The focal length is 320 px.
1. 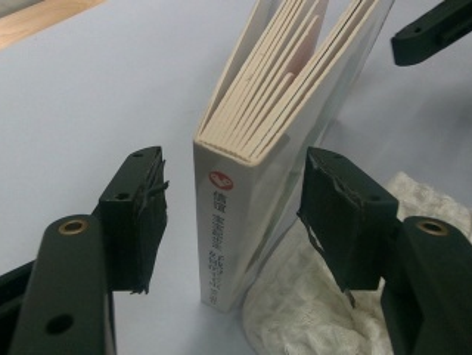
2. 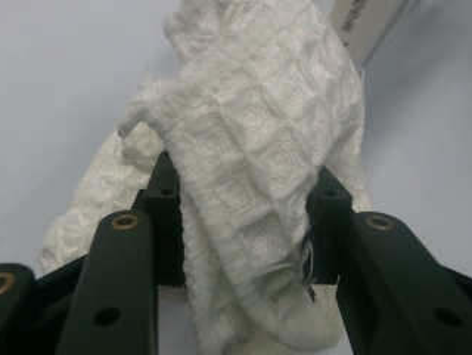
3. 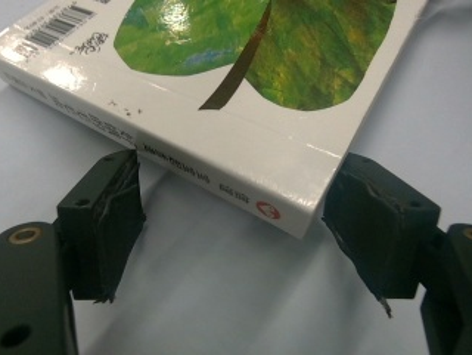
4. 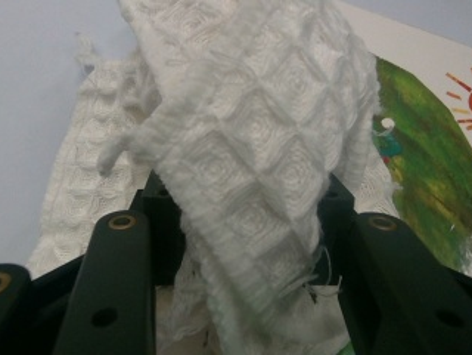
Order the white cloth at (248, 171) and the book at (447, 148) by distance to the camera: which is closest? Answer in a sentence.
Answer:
The white cloth is nearer.
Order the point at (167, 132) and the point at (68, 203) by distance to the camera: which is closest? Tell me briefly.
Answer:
Looks like the point at (167, 132).
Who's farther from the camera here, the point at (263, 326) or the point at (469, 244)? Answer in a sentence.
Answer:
The point at (469, 244) sits farther back.
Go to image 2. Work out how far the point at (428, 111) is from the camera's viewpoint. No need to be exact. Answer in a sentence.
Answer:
It's about 21cm away.
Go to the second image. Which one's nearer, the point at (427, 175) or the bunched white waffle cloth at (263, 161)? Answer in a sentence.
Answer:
The bunched white waffle cloth at (263, 161) is nearer.
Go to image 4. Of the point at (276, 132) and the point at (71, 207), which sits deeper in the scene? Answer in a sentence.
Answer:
The point at (71, 207) lies farther out.
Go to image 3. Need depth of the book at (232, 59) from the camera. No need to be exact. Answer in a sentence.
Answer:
That's 10cm.
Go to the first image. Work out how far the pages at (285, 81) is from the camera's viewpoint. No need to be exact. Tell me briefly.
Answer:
Somewhere near 8cm.
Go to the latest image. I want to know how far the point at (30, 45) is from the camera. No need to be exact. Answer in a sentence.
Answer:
It's 16cm away.
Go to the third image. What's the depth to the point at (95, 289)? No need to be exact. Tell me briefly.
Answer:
7cm, roughly.
